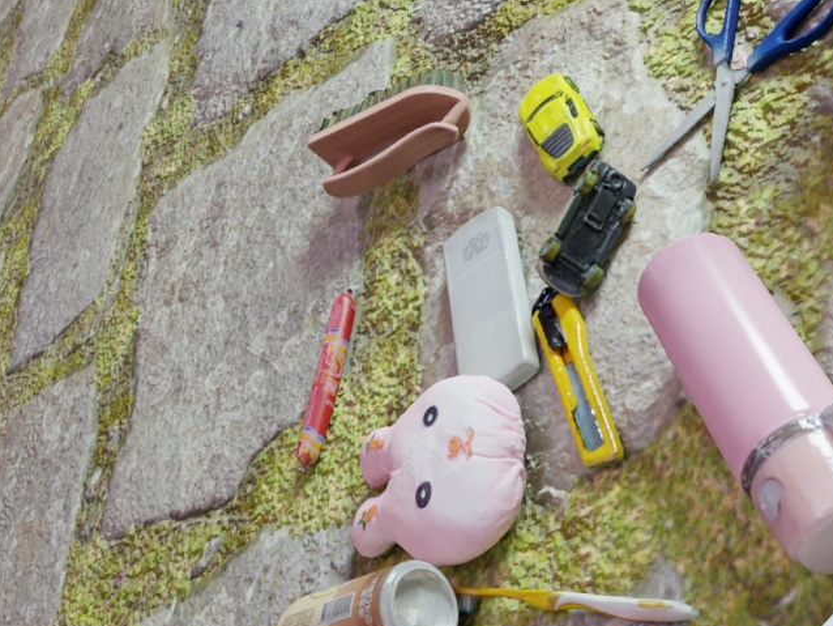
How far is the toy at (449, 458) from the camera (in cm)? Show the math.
Edges: (444, 378), (443, 566)
Real span across the line of sight ≈ 11.9 cm
Span in the image = √((444 - 443)² + (566 - 378)²) = 188 px
Focal length ≈ 1200 px
Depth = focal length × real span / span in the image = 1200 × 11.9 / 188 = 76.0 cm
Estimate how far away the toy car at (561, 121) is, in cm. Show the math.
Edges: (532, 85), (583, 170)
Real span across the line of sight ≈ 7.0 cm
Span in the image = √((583 - 532)² + (170 - 85)²) = 99 px
Depth = focal length × real span / span in the image = 1200 × 7.0 / 99 = 84.8 cm
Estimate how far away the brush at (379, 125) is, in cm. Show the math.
Edges: (323, 184), (471, 107)
Real span across the line of sight ≈ 13.2 cm
Span in the image = √((471 - 323)² + (184 - 107)²) = 167 px
Depth = focal length × real span / span in the image = 1200 × 13.2 / 167 = 94.9 cm
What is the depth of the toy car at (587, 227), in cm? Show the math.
Edges: (620, 172), (558, 290)
Real span across the line of sight ≈ 8.6 cm
Span in the image = √((620 - 558)² + (290 - 172)²) = 133 px
Depth = focal length × real span / span in the image = 1200 × 8.6 / 133 = 77.6 cm
